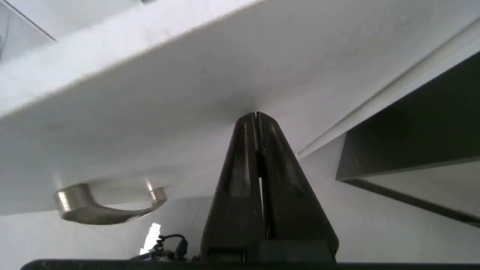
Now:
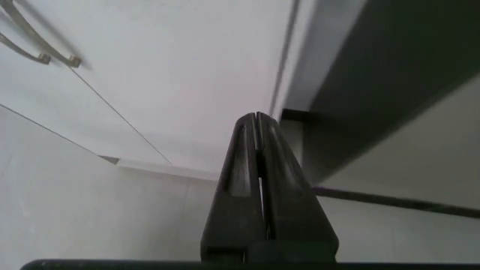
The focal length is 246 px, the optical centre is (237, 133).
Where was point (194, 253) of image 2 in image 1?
hidden
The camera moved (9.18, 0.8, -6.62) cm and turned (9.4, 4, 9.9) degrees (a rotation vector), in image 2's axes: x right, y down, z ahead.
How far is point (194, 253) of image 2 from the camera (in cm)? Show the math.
Match in image 1: hidden, so can't triangulate
Depth ≈ 86.3 cm
